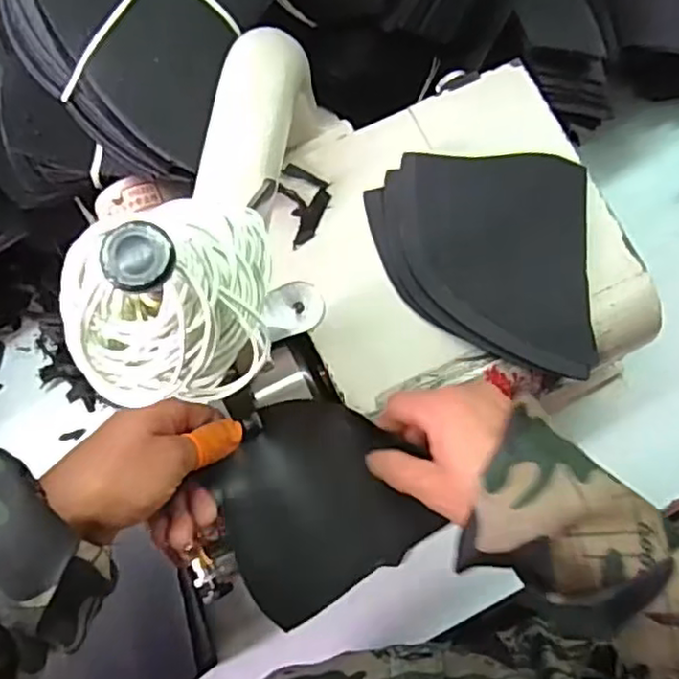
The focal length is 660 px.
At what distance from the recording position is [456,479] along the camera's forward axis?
330 mm

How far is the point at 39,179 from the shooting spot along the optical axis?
0.448 meters

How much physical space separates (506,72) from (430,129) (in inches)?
2.82

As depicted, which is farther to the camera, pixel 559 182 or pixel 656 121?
pixel 656 121

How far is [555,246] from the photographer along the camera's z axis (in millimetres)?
440

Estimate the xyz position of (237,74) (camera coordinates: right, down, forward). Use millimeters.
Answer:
(-54, -141, 353)

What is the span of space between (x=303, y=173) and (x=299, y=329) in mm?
108

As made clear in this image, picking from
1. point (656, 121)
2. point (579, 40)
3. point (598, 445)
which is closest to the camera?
point (579, 40)

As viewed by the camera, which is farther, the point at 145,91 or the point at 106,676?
the point at 106,676

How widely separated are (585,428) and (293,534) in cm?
29.9

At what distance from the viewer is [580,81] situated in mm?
496

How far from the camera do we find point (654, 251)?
23.19 inches

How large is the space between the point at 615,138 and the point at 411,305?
327 mm

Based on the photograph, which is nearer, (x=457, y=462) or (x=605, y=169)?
(x=457, y=462)

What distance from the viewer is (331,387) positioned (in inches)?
16.71

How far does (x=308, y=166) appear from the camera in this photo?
0.452m

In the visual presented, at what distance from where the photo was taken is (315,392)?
1.389 ft

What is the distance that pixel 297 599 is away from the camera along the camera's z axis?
1.243ft

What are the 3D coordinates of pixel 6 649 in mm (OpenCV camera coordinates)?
(-156, 145, 309)

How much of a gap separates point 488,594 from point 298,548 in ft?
0.751

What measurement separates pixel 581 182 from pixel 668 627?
0.279m

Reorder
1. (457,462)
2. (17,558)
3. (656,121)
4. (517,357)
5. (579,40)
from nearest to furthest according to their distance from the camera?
(17,558)
(457,462)
(517,357)
(579,40)
(656,121)

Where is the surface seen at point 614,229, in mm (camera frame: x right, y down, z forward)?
(185, -74, 445)
